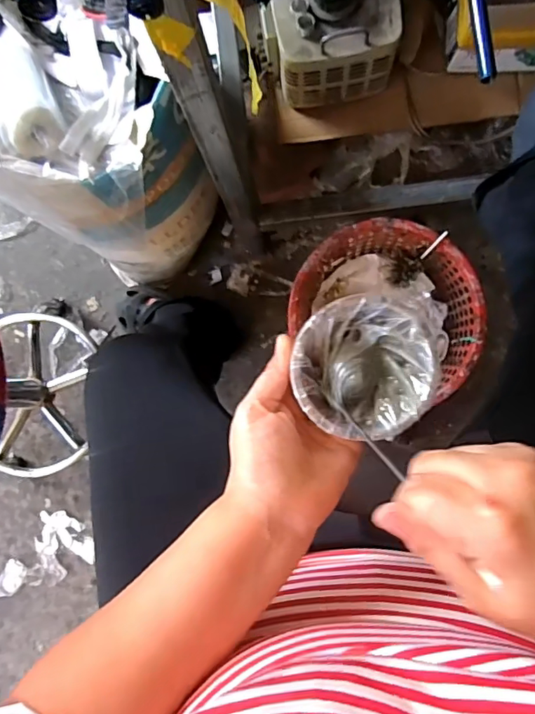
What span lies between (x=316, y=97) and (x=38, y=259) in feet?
2.022

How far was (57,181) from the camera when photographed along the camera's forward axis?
0.654 meters

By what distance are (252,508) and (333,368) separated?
3.68 inches

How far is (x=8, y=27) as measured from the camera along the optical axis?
69.4 centimetres

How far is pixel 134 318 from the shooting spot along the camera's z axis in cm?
96.5

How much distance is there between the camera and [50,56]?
2.334 feet

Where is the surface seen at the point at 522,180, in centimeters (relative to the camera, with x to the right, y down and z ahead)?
(36.3, -25.0, 73.4)

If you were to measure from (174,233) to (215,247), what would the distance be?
16.2cm

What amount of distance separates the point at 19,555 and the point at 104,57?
0.897 metres

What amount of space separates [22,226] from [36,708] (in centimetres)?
98.5

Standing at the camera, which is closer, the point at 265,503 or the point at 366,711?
the point at 366,711

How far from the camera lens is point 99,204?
709mm

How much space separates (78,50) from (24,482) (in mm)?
766

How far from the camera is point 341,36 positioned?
0.778 meters

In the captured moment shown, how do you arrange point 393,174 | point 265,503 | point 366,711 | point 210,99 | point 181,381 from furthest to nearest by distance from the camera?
point 393,174 > point 181,381 > point 210,99 > point 265,503 > point 366,711

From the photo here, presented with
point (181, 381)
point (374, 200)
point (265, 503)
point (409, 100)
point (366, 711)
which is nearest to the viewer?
point (366, 711)

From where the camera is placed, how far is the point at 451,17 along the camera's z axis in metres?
0.854

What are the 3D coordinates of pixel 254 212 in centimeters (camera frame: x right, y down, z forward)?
(-2.1, -23.5, 84.4)

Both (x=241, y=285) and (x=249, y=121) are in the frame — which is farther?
(x=241, y=285)

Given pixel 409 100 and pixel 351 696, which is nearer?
pixel 351 696

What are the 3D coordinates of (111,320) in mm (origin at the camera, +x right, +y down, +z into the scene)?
(-316, -74, 1052)

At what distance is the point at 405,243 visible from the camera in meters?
0.813

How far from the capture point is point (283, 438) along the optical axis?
0.301m
